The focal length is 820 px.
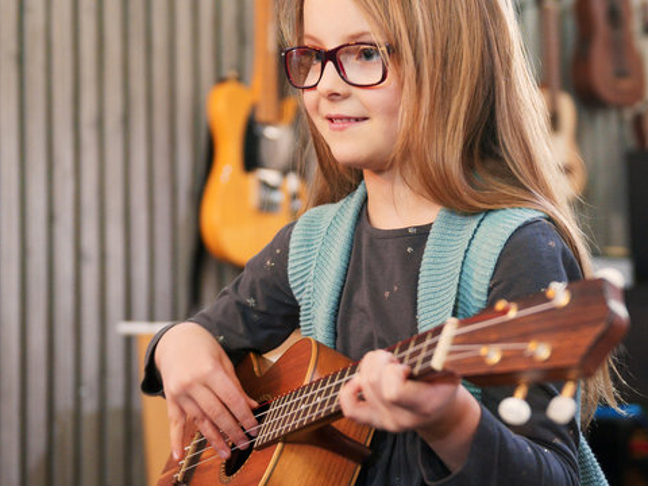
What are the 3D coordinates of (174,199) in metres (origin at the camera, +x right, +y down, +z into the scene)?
(-0.49, -0.14, 2.69)

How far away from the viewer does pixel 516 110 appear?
2.96 ft

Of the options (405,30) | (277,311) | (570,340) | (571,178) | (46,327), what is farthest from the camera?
(571,178)

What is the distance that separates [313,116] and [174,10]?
197 cm

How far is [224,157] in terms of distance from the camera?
8.44ft

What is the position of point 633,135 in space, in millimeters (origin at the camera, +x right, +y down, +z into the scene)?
(1387, -481, 3641)

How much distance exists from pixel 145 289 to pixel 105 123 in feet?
1.76

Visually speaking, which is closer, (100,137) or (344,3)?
(344,3)

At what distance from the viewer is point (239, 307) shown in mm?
1068

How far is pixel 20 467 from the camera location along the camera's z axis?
7.94 feet

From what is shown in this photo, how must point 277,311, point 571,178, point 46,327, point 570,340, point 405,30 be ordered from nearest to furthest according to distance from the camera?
point 570,340 < point 405,30 < point 277,311 < point 46,327 < point 571,178

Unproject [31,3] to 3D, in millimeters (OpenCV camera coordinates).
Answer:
(-883, -724, 2491)

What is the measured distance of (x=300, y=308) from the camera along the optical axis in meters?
1.03

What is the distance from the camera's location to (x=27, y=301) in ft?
8.02

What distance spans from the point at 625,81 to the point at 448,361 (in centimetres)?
322

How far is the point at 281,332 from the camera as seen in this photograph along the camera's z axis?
1.08m

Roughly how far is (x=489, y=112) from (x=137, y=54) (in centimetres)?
196

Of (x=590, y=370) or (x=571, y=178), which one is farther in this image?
(x=571, y=178)

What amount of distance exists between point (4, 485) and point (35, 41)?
4.32 feet

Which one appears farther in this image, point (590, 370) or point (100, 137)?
point (100, 137)

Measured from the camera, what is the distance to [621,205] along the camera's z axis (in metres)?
3.70

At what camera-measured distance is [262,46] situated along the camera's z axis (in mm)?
2629

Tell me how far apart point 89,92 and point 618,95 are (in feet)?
7.20
